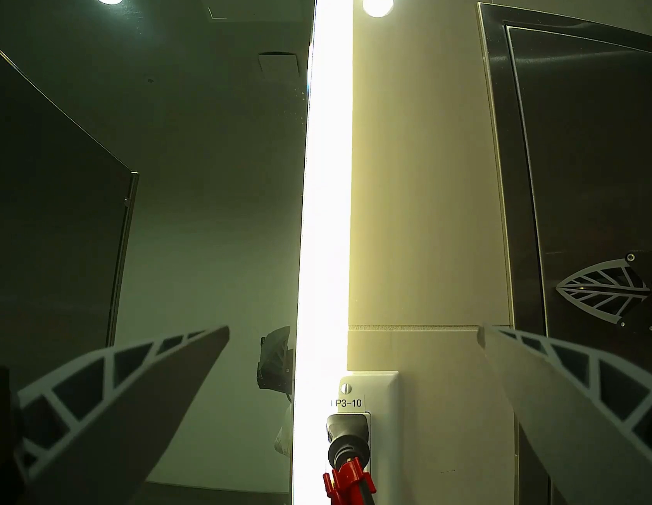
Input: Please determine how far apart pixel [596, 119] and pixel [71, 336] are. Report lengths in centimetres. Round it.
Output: It comes to 136 centimetres.
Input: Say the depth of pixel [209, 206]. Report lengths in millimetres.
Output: It's roughly 1522 millimetres from the lens.
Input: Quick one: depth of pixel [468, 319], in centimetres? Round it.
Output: About 27 centimetres.
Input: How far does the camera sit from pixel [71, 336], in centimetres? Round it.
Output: Pixel [71, 336] sits about 111 centimetres away.
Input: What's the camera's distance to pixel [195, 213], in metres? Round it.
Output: Roughly 1.51 metres.
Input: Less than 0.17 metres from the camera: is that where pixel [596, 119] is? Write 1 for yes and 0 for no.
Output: 0
